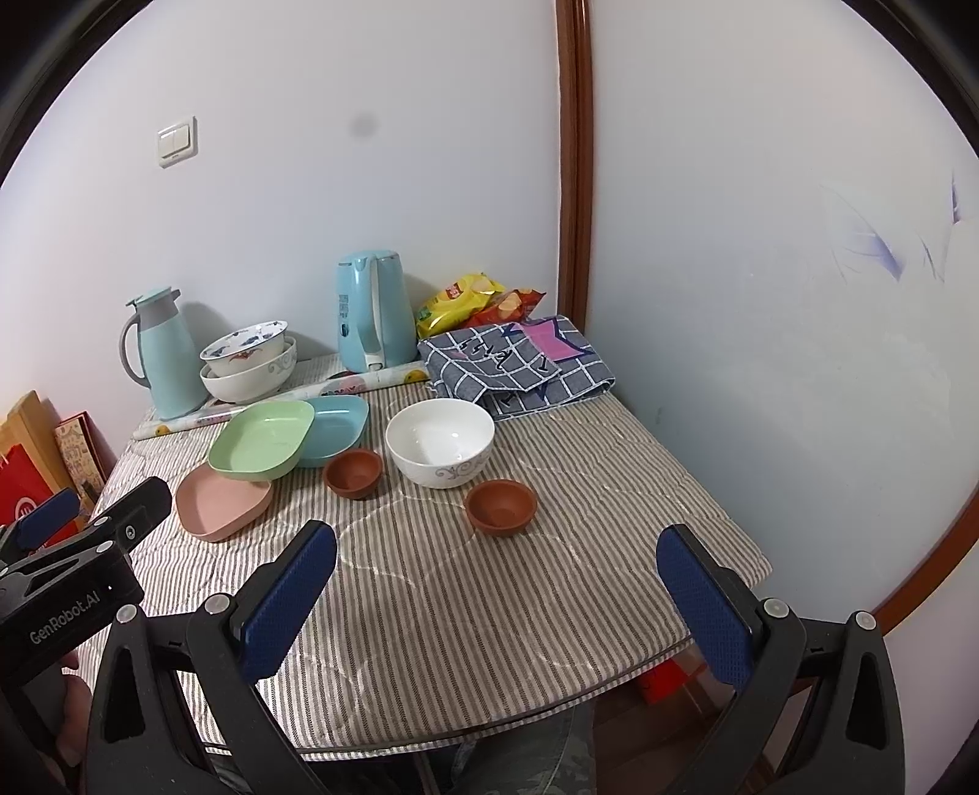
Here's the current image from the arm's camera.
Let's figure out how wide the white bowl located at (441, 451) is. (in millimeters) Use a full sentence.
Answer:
The breadth of the white bowl located at (441, 451) is about 123 mm.
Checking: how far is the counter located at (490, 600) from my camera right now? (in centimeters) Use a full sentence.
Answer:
From the viewpoint of this photo, the counter located at (490, 600) is 31 cm away.
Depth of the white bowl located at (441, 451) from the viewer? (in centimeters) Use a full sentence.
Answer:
The distance from the camera to the white bowl located at (441, 451) is 45 cm.
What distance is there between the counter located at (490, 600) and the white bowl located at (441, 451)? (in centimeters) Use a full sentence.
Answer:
The distance separating the counter located at (490, 600) and the white bowl located at (441, 451) is roughly 20 cm.
